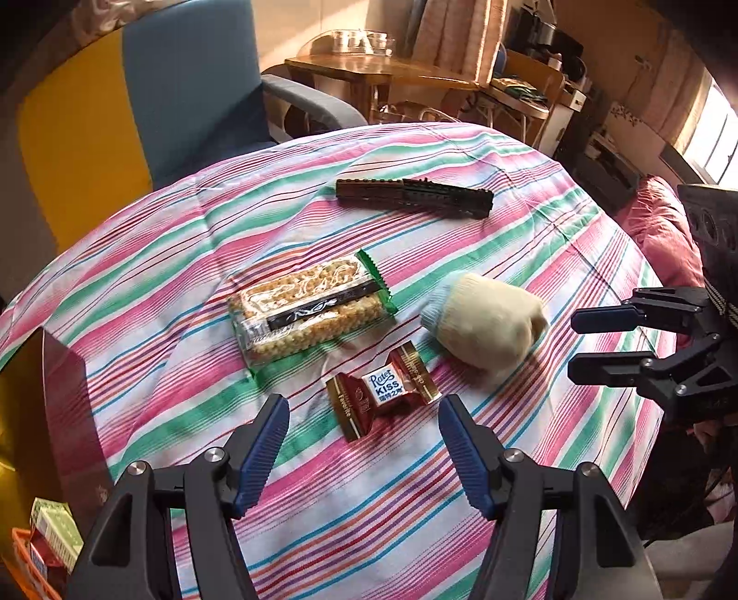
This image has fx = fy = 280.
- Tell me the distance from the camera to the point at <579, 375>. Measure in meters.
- ~0.121 meters
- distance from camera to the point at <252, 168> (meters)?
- ~0.273 meters
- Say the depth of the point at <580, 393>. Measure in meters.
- ~0.171 meters
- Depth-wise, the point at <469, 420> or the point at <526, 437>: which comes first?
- the point at <469, 420>
